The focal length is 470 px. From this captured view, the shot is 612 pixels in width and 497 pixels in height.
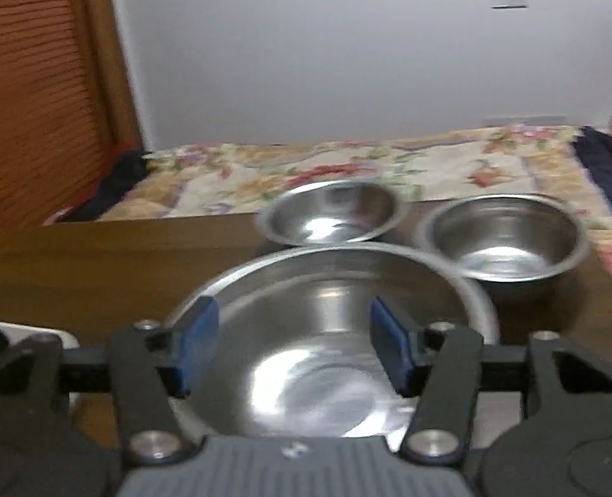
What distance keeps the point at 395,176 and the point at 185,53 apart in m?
1.48

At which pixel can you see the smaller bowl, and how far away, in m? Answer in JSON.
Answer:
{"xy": [505, 236], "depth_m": 0.362}

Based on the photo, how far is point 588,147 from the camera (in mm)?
1148

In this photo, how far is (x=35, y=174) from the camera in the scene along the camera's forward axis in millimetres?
1111

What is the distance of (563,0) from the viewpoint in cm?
166.5

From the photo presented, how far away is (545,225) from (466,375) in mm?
308

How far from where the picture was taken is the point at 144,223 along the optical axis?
541 mm

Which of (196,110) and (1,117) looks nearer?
(1,117)

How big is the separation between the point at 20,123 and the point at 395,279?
1.15m

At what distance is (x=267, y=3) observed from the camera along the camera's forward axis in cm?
197.1

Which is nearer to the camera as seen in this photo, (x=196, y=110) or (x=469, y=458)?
(x=469, y=458)

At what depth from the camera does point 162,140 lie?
2.45 meters

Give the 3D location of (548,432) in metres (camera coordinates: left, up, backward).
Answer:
(-0.035, -0.027, -0.058)

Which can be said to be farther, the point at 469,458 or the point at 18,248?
the point at 18,248

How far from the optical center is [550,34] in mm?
1757

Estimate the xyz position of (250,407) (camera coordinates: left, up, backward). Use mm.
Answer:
(32, -95, -269)

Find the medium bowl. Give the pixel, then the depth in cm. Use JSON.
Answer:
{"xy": [332, 211], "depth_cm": 44.9}

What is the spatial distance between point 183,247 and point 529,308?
1.079 ft

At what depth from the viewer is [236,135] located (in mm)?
2340
